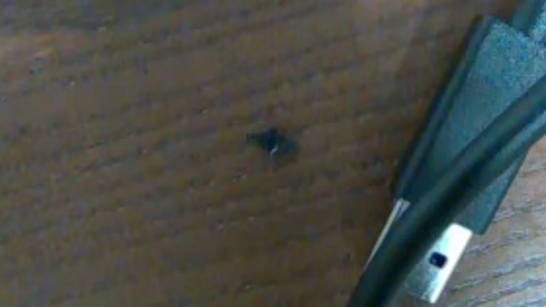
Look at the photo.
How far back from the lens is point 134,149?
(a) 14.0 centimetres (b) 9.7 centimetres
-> b
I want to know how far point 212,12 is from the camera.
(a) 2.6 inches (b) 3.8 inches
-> b
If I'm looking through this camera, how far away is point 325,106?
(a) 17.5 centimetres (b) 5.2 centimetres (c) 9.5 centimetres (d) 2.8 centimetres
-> c
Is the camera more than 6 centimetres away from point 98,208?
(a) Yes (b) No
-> a
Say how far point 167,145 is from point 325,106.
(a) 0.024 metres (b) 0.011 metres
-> a
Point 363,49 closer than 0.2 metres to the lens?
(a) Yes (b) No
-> a
